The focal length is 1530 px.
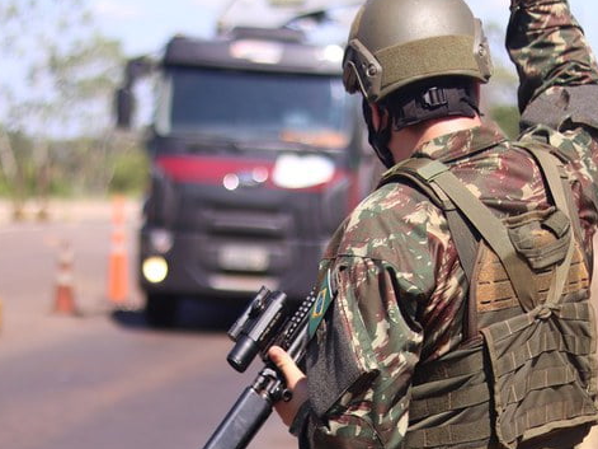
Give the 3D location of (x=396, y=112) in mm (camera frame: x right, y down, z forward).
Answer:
(185, -212, 2911)

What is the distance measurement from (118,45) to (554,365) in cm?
6061

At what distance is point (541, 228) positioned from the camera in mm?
2933

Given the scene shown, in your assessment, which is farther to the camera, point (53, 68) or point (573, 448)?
point (53, 68)

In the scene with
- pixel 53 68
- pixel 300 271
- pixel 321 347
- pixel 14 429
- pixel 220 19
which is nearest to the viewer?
pixel 321 347

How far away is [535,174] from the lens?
298 cm

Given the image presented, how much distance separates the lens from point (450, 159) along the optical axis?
2.86 m

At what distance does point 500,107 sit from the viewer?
197ft

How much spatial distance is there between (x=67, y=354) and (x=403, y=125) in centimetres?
1002

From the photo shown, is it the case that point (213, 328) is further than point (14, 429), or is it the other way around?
point (213, 328)

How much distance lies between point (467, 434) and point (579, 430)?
310mm

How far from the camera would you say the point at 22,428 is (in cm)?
911

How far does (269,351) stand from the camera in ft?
9.75

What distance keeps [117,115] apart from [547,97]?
12401 mm

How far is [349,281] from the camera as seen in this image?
106 inches

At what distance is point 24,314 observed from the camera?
51.7ft

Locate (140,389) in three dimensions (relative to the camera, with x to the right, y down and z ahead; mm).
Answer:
(-1120, 1165, 10774)

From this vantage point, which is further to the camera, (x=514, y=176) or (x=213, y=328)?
(x=213, y=328)

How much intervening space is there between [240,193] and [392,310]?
11412 millimetres

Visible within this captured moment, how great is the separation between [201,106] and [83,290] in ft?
18.1

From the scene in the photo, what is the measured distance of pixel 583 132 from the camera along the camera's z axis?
3306 millimetres

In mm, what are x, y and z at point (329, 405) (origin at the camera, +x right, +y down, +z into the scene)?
(53, 316, 2679)

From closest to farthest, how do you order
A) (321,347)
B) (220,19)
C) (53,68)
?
1. (321,347)
2. (220,19)
3. (53,68)
